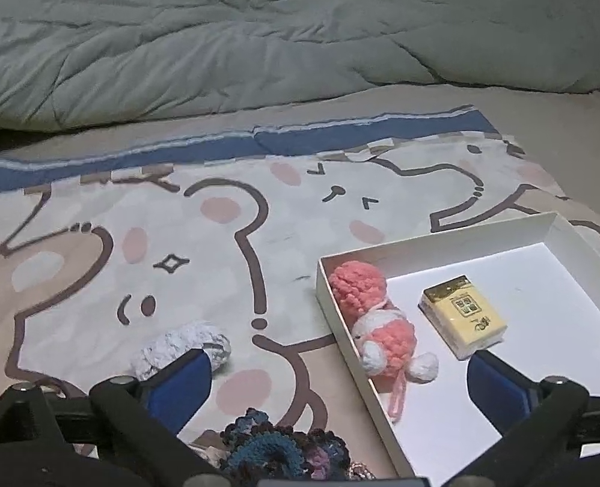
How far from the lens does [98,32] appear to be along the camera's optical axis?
63.3cm

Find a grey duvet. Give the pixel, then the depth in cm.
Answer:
(219, 17), 75.4 cm

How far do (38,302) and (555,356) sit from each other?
522 millimetres

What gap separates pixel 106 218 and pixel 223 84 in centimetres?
33.0

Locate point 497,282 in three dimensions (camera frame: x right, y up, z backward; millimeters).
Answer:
(216, -43, -458)

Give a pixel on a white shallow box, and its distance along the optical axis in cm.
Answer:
(583, 269), 45.3 cm

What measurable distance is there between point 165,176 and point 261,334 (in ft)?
0.812

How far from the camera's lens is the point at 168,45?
2.176ft

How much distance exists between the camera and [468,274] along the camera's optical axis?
0.463m

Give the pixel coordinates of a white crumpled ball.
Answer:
(180,344)

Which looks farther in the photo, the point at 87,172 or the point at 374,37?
the point at 374,37

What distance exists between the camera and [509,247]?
49.3 centimetres

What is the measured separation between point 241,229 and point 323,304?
0.445ft

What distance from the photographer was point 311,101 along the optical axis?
0.743 metres

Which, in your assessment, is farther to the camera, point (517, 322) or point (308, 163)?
point (308, 163)

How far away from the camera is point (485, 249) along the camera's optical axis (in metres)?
0.480

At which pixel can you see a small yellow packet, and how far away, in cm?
(463, 314), 39.0 cm

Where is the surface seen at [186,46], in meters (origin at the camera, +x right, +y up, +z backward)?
(-0.191, 0.321, -0.669)

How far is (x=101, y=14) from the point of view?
0.674 meters

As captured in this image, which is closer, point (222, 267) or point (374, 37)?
point (222, 267)

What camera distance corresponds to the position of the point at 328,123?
0.689 m
